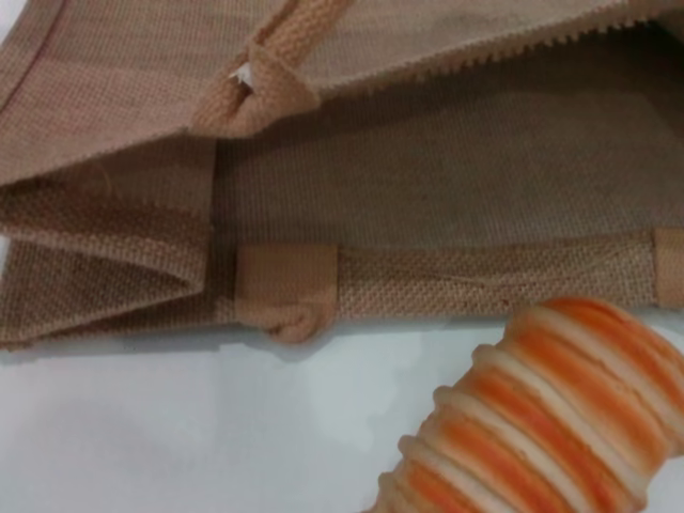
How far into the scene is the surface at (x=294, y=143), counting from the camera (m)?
0.234
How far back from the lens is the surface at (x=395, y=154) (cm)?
23.9
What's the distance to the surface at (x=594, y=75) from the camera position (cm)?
27.6
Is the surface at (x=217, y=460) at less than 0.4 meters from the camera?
Yes
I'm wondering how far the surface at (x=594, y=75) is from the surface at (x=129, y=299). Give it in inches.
8.2
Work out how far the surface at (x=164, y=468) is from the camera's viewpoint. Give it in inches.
6.9
